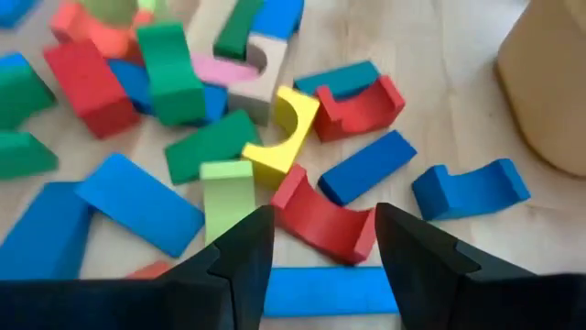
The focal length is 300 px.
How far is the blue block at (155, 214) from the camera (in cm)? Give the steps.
True size ≈ 6.3 cm
Endpoints: (95, 171), (191, 240)
Apparent size = √((191 - 95)² + (240 - 171)²) = 118 px
Depth = focal length × true size / apparent size = 300 × 6.3 / 118 = 16.0 cm
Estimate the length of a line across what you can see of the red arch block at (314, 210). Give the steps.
True size ≈ 5.8 cm
Endpoints: (279, 190), (372, 245)
Apparent size = √((372 - 279)² + (245 - 190)²) = 108 px
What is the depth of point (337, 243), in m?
0.175
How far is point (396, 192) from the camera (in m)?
0.208
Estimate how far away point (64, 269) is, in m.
0.145
